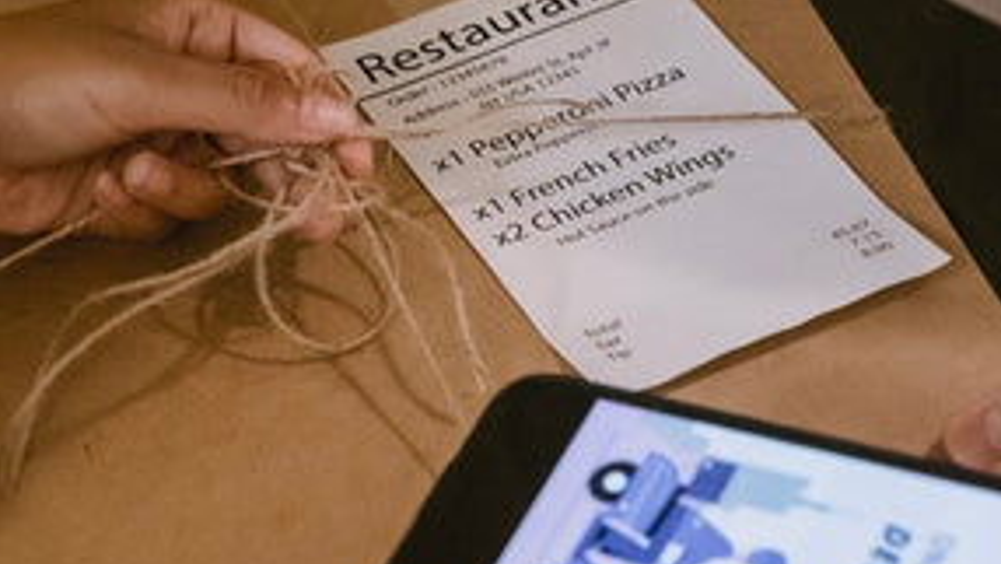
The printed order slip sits 74.8 cm from the camera.
